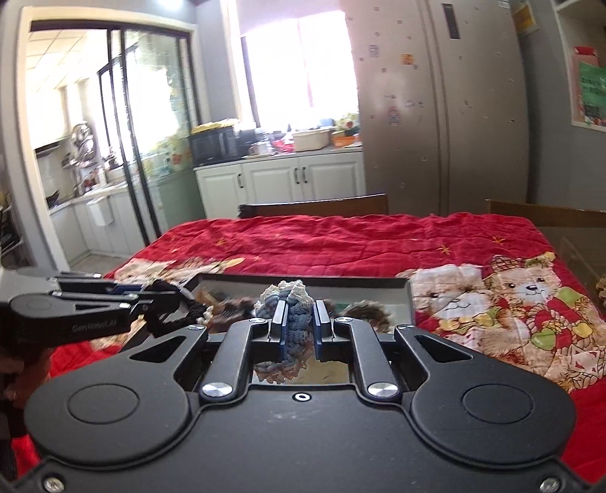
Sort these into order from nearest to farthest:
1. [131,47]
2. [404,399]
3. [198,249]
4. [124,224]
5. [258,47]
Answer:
[404,399] < [198,249] < [131,47] < [258,47] < [124,224]

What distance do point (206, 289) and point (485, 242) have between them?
1.628 feet

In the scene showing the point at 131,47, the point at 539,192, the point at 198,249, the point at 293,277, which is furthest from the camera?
the point at 131,47

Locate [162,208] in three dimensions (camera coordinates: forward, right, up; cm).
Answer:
(204.4, -110.1, 24.2)

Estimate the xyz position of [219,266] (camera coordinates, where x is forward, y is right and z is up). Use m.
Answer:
(0.533, -0.161, -0.054)

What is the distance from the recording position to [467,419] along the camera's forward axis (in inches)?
1.60

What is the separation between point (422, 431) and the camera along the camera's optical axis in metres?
0.041

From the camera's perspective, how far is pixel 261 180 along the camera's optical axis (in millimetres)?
1991

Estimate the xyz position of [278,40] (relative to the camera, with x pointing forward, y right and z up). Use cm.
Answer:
(193.5, -19.2, 165.8)

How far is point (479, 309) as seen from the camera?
304 mm

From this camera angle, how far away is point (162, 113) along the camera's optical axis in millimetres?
1939

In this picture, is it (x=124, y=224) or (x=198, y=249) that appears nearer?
(x=198, y=249)

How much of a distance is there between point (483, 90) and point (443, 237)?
1.063 metres

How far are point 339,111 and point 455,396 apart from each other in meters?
2.211

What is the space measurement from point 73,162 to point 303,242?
398.1 cm

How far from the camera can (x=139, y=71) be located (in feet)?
5.474

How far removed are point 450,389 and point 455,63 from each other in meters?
1.464

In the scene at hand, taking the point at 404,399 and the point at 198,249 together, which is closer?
the point at 404,399

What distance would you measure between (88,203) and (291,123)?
2.332m

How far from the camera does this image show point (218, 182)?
212.0 centimetres

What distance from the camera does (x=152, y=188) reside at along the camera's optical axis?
1.918 m

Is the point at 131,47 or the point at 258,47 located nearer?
the point at 131,47

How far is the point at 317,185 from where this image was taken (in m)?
1.873
